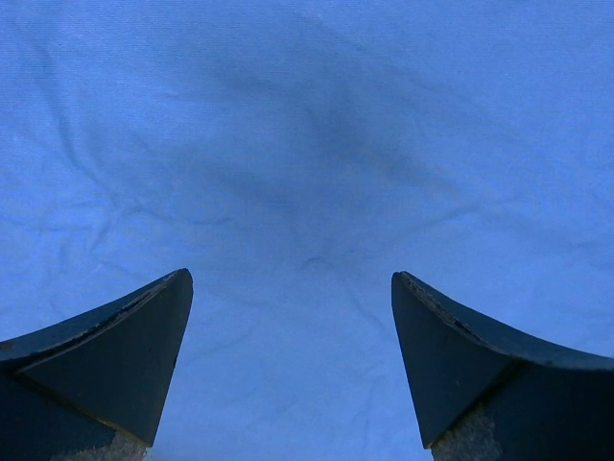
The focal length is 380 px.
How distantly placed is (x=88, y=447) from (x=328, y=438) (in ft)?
0.946

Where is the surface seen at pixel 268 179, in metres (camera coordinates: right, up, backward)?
(-0.022, 0.034, -0.229)

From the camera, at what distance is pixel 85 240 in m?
0.238

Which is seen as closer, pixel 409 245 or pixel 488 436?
pixel 488 436

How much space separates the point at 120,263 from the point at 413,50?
0.720 ft

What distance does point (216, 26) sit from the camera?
19.3 centimetres

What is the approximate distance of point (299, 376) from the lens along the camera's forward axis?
29.6cm

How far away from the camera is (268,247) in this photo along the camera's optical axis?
248mm

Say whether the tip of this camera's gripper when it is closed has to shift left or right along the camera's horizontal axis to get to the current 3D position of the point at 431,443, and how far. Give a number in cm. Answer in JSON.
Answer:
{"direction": "right", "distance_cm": 4.0}

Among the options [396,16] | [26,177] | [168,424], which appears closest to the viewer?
[396,16]

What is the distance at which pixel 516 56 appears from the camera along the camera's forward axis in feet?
0.686

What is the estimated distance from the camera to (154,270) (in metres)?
0.249

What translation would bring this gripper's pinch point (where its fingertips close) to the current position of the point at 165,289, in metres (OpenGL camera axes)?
(-0.040, -0.001, 0.028)

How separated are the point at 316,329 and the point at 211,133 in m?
0.155

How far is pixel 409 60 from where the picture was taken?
0.206 m

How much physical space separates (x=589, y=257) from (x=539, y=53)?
0.151 m

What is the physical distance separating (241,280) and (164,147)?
99mm

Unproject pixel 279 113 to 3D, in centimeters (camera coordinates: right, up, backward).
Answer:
(-1.4, 6.8, -21.3)

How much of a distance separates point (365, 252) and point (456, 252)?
64mm

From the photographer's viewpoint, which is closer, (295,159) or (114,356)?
(114,356)

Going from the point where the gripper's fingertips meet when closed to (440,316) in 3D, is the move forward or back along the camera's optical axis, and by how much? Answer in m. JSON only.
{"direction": "back", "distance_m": 0.053}

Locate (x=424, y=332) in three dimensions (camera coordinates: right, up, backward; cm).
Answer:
(3.5, -2.9, -11.0)

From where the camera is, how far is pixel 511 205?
246 millimetres

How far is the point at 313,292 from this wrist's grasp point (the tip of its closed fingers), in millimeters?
118

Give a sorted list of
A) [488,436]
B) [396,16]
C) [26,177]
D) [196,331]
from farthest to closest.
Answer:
1. [196,331]
2. [26,177]
3. [396,16]
4. [488,436]

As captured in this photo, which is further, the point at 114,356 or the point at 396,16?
the point at 396,16

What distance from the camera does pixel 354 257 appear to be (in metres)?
0.256
